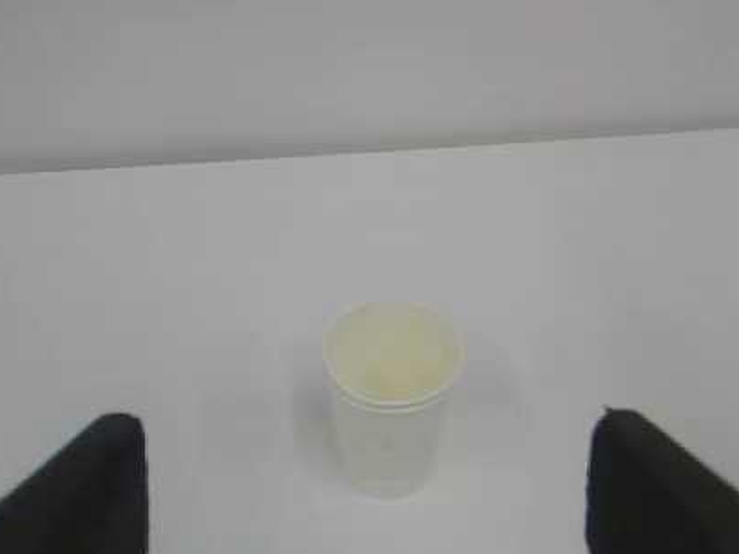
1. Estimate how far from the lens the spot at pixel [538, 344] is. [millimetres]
Its depth is about 575 mm.
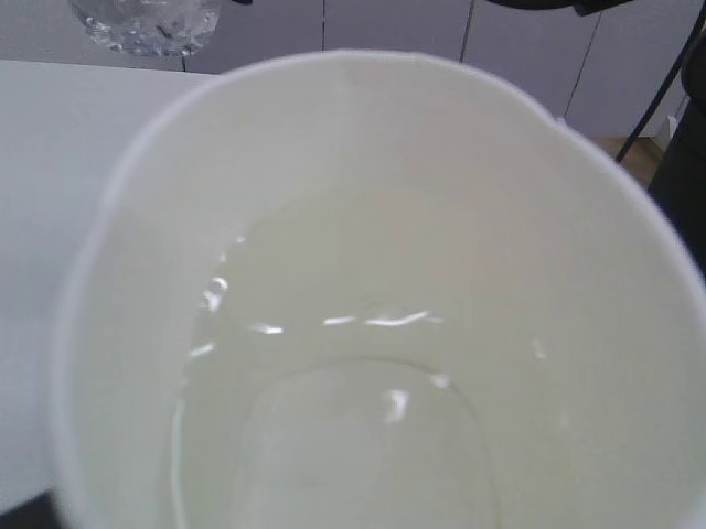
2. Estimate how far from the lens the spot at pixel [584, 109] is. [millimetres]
Its depth is about 1791 mm.
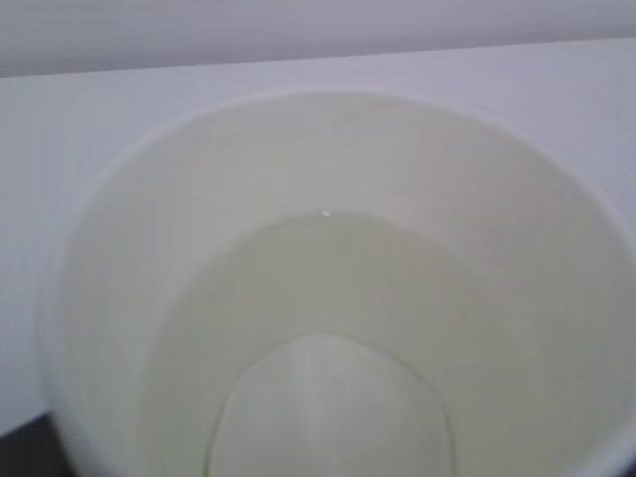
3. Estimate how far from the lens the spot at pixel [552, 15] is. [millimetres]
Its depth is about 359 mm.
